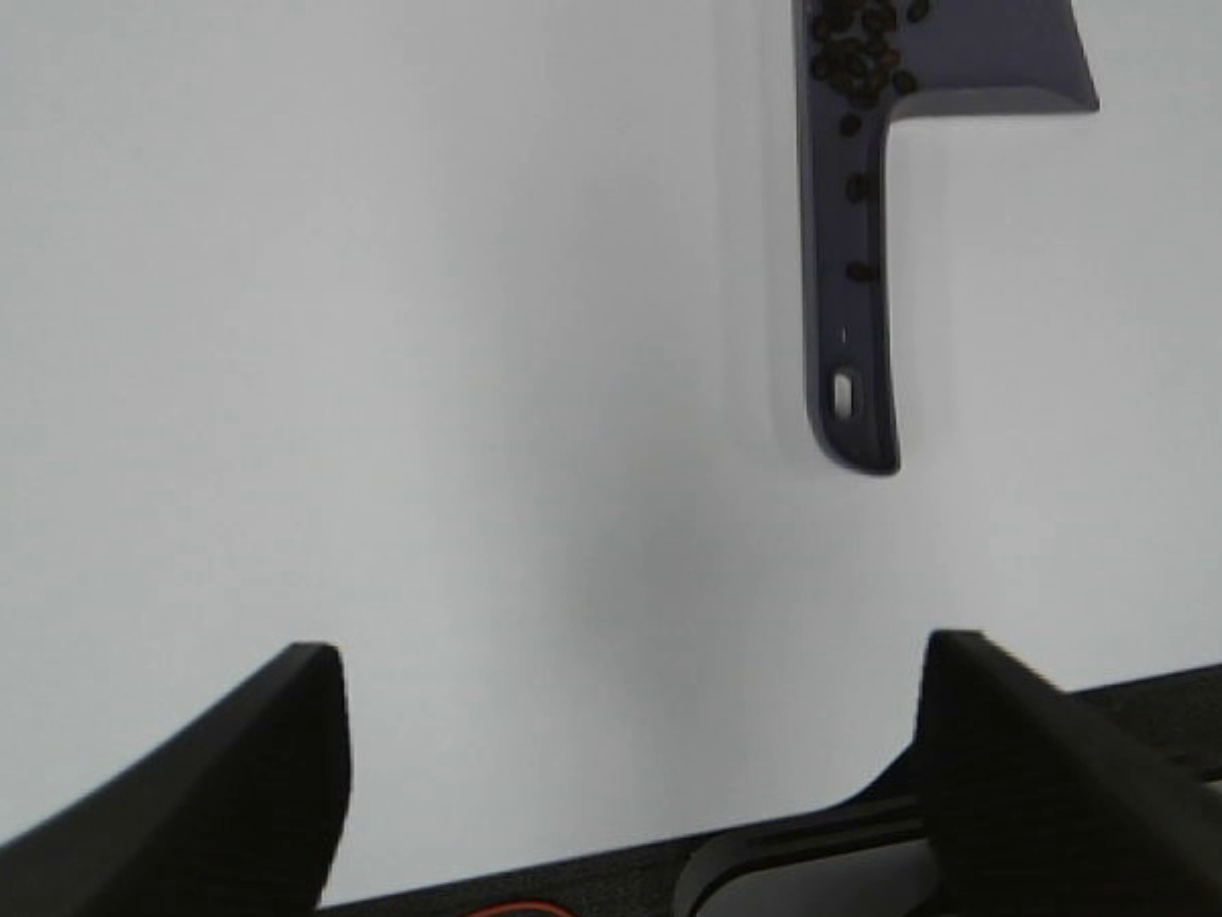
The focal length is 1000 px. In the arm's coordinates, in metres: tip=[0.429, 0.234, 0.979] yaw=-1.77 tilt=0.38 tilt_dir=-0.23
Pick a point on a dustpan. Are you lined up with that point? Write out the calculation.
Dustpan: pixel (854, 247)
Spot straight below the gripper: (605, 539)
Error right in the picture: about 0.094 m
Error up in the picture: about 0.112 m
Picture right, in the arm's axes = (cos(yaw), sin(yaw)) = (cos(-1.77), sin(-1.77)) = (-0.198, -0.980)
Picture up, in the arm's axes = (-sin(yaw), cos(yaw)) = (0.980, -0.198)
Move = error right * picture right + error up * picture up = 0.094 * (-0.198, -0.980) + 0.112 * (0.980, -0.198) = (0.091, -0.114) m
New position = tip + move = (0.429, 0.234) + (0.091, -0.114) = (0.520, 0.120) m
Length of the move = sqrt(0.091^2 + (-0.114)^2) = 0.146 m
Lined up (within 0.02 m)? 0.146 >= 0.02, so no
